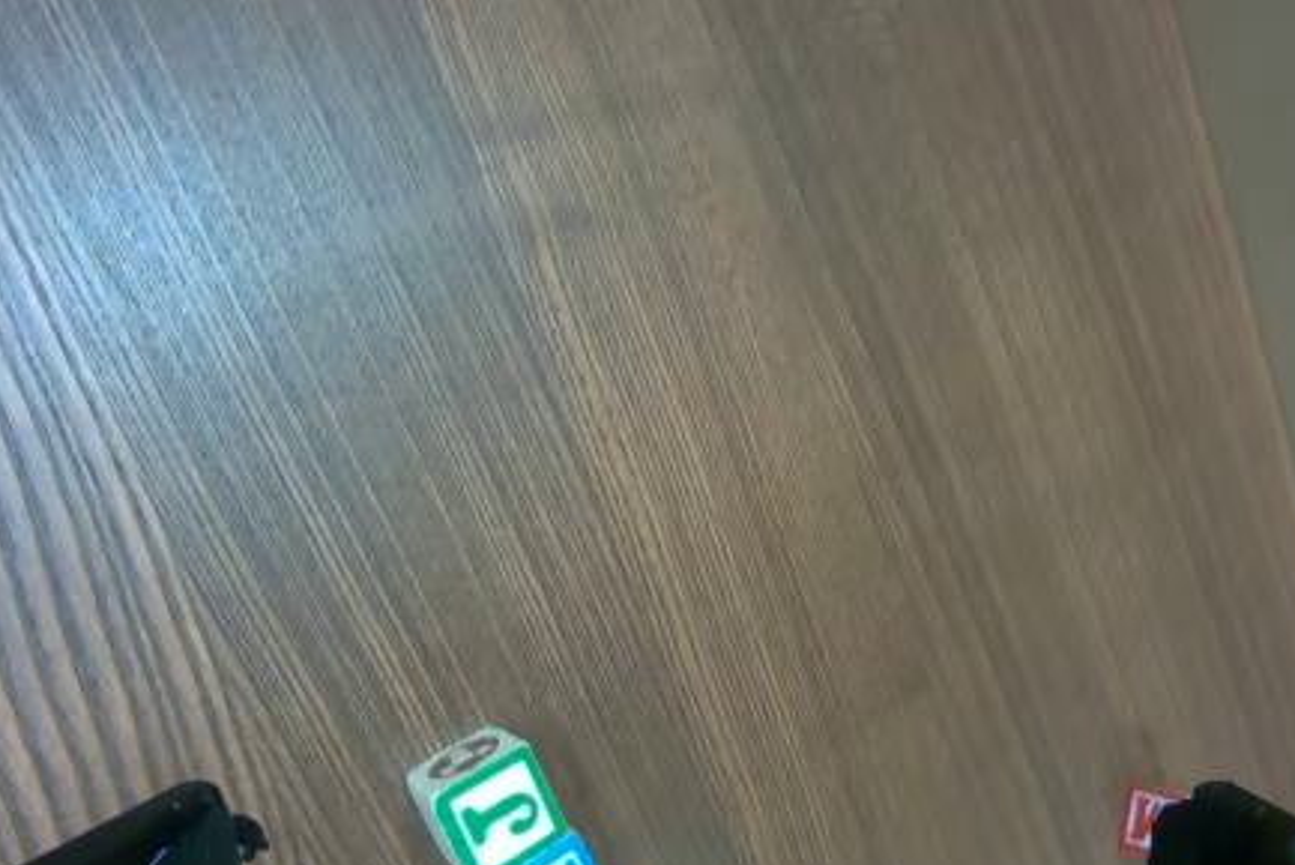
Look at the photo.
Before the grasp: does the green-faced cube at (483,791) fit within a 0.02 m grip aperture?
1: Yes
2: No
2
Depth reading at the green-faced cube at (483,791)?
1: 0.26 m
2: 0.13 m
1
